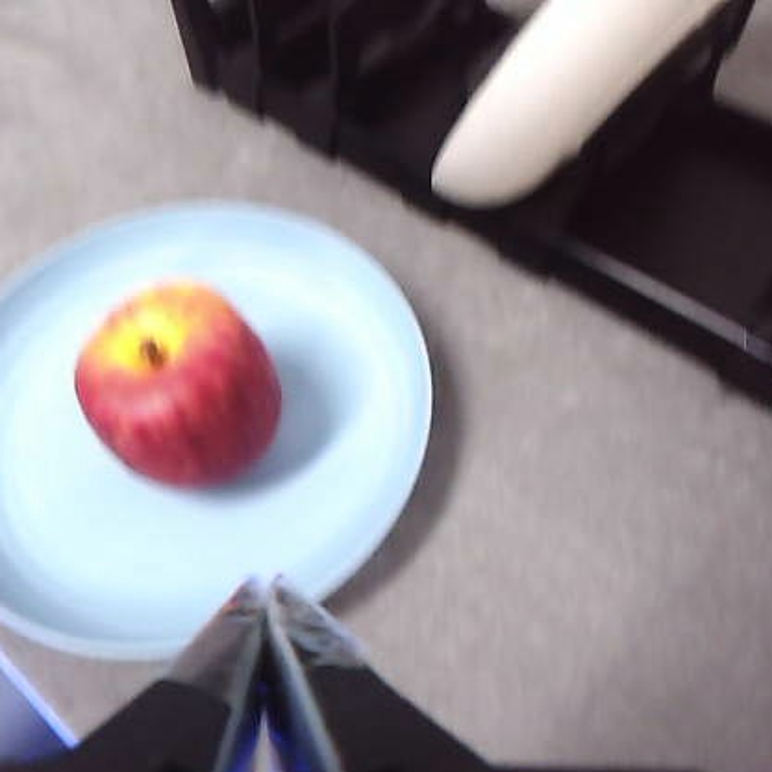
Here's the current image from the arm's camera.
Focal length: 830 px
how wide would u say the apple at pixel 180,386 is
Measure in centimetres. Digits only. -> 6
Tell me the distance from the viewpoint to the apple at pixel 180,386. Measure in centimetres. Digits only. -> 27
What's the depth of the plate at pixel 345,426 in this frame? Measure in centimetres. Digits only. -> 33
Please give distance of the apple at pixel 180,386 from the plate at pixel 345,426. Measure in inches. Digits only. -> 3
